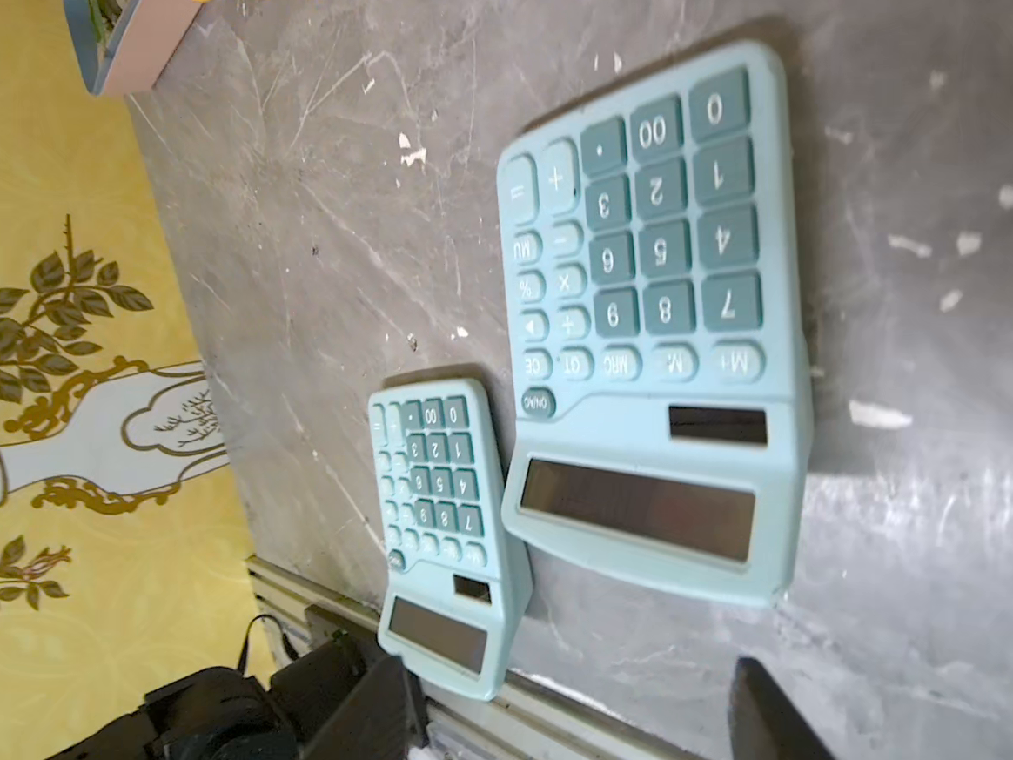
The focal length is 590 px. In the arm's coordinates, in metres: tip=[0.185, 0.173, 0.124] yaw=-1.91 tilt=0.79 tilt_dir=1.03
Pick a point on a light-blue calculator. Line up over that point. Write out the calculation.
Light-blue calculator: at (647, 211)
Going straight down, the gripper lands at: (807, 473)
Error right in the picture ~ -0.061 m
Error up in the picture ~ 0.060 m
Picture right, in the arm's axes = (cos(yaw), sin(yaw)) = (cos(-1.91), sin(-1.91)) = (-0.333, -0.943)
Picture up, in the arm's axes = (-sin(yaw), cos(yaw)) = (0.943, -0.333)
Move = error right * picture right + error up * picture up = -0.061 * (-0.333, -0.943) + 0.060 * (0.943, -0.333) = (0.077, 0.038) m
New position = tip + move = (0.185, 0.173) + (0.077, 0.038) = (0.262, 0.211) m
Distance to move = sqrt(0.077**2 + 0.038**2) = 0.086 m
Lined up already (within 0.02 m)? 0.086 >= 0.02, so no
